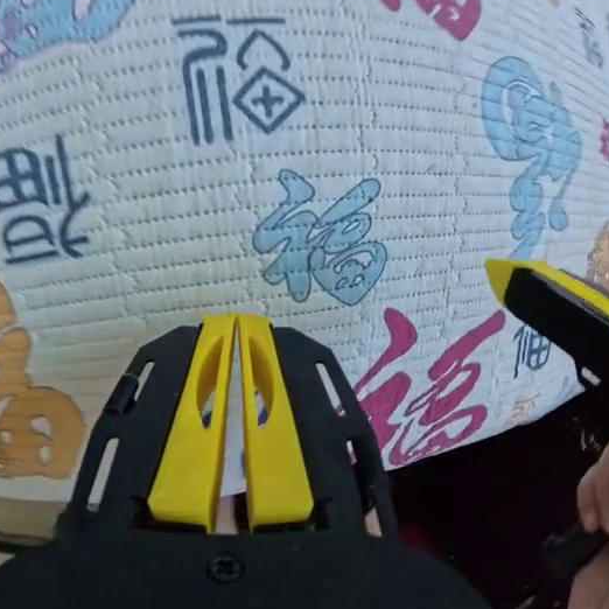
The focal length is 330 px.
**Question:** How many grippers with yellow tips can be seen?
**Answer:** Two grippers

**Question:** Where along the depth axis is pixel (391, 357), counting from the camera? Give it in meters. Round it.
**Answer:** The distance between the lens and pixel (391, 357) is 0.26 m.

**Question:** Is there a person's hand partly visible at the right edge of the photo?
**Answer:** Yes, part of a hand is visible at the right edge.

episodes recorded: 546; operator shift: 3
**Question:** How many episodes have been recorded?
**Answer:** 546 episodes have been recorded.

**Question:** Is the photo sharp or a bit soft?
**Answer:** The photo is a bit soft, with fine details slightly blurred.

